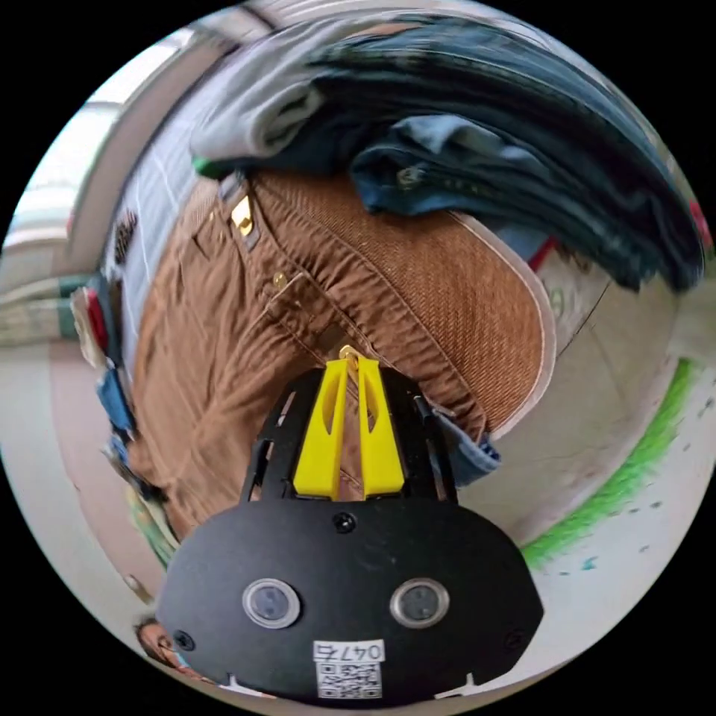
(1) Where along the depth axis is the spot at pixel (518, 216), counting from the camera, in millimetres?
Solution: 178 millimetres.
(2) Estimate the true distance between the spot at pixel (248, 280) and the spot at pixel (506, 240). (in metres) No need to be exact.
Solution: 0.39 metres.
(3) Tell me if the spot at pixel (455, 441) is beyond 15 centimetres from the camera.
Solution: Yes.
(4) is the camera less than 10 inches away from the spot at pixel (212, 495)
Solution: No.
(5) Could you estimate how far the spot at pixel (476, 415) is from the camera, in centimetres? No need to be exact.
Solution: 25 centimetres.
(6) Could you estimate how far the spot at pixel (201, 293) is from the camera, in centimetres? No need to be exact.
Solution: 36 centimetres.
